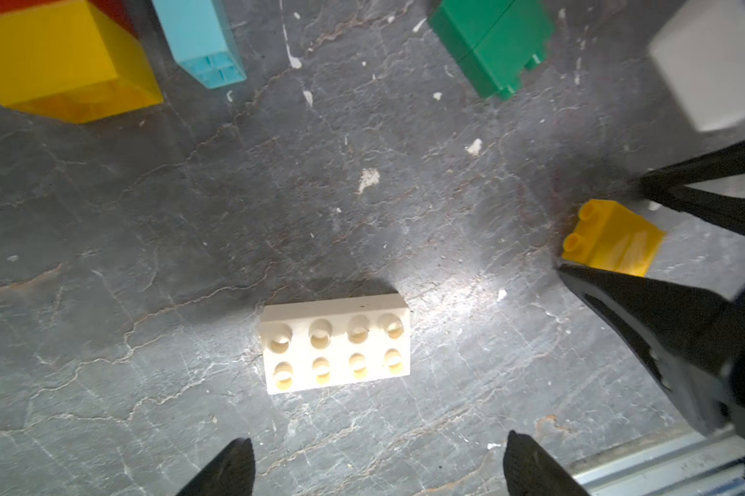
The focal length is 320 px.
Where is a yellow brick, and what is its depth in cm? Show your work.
Location: (614, 241)
Opposite edges: (577, 224), (652, 260)
Span in pixels = √((652 − 577)² + (260 − 224)²) = 83 px
Physical span ≈ 4.2 cm
Distance = focal length × physical span / span in pixels = 320 × 4.2 / 83 = 16.2 cm
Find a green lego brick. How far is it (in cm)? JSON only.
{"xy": [463, 20], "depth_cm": 12.3}
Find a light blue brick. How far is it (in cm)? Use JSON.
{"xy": [196, 25], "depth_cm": 9.4}
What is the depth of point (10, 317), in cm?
12.9
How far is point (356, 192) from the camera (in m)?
0.144
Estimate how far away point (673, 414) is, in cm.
22.1
